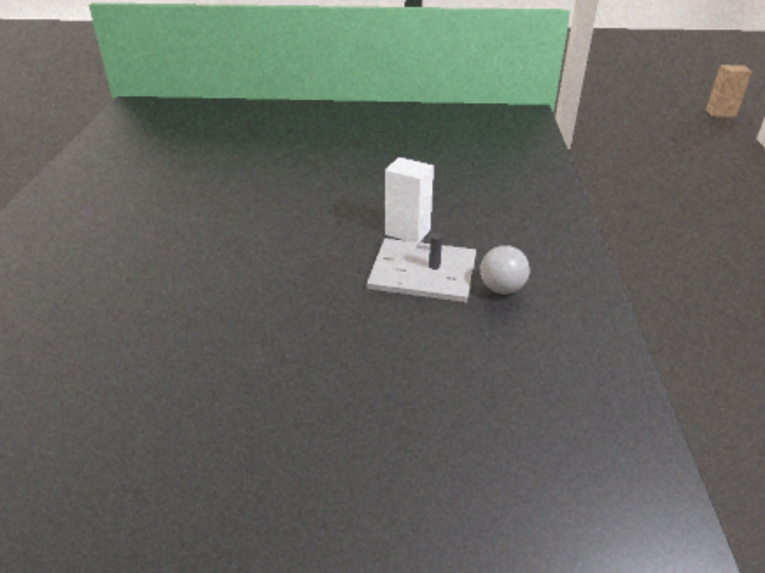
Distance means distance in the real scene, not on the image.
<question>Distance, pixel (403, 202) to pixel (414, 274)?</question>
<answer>11.9 cm.</answer>
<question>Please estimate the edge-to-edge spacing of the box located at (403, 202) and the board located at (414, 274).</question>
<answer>0.9 cm.</answer>
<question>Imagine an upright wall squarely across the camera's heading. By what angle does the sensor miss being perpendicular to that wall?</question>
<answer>52 degrees.</answer>
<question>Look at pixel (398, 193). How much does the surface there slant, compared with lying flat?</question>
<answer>90 degrees.</answer>
